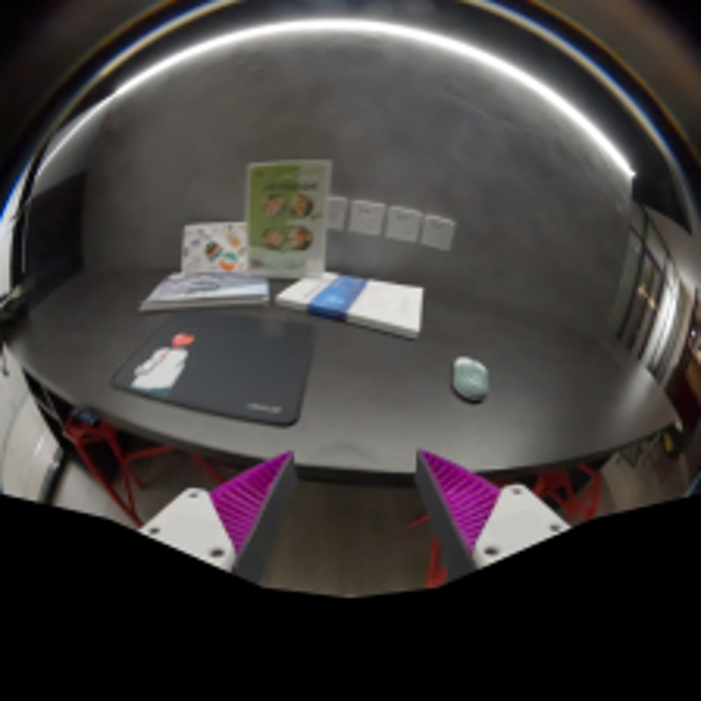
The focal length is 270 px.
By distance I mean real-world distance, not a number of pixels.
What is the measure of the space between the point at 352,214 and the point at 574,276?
85.4 centimetres

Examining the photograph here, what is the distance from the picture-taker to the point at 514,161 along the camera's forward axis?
56.6cm

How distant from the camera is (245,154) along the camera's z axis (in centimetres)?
59.2

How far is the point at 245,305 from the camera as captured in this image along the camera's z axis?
556 millimetres

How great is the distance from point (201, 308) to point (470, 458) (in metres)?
0.561

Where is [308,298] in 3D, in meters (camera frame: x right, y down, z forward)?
(-0.091, -0.108, 0.573)

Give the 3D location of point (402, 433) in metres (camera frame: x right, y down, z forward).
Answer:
(0.062, 0.101, 0.318)

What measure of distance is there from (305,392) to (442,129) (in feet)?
2.536

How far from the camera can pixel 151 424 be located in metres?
0.250

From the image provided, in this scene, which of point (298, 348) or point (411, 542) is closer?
point (298, 348)

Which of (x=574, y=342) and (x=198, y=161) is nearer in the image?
(x=198, y=161)

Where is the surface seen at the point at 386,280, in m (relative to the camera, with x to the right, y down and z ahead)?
(0.106, -0.208, 0.796)

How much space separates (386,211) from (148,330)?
0.658 m

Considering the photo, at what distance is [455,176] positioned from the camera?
2.047ft

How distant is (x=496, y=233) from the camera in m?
0.701

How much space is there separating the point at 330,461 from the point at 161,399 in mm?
226

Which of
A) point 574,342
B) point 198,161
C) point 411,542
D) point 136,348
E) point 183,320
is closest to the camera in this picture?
point 136,348

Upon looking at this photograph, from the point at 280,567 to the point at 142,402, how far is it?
1.065 metres

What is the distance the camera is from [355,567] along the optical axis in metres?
0.925

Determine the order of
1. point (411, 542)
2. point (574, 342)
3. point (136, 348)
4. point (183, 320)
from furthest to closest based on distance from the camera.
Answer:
point (411, 542) > point (574, 342) > point (183, 320) > point (136, 348)

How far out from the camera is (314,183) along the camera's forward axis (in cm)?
58.5

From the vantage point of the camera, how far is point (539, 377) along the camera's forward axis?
493 mm
